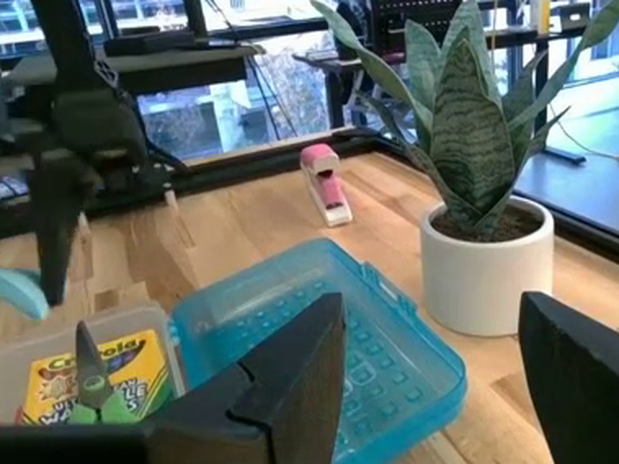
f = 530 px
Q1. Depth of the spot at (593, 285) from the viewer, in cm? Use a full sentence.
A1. From the lens, the spot at (593, 285) is about 40.7 centimeters away.

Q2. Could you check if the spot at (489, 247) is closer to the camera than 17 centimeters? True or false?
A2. False.

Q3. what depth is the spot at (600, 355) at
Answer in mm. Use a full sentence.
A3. The z-distance from the camera to the spot at (600, 355) is 70 millimeters.

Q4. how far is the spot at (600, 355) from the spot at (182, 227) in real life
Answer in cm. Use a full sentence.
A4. The distance of the spot at (182, 227) from the spot at (600, 355) is about 61.3 centimeters.

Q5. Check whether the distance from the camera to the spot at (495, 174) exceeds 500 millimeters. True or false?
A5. False.

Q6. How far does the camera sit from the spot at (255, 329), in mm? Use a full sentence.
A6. The spot at (255, 329) has a depth from the camera of 424 millimeters.

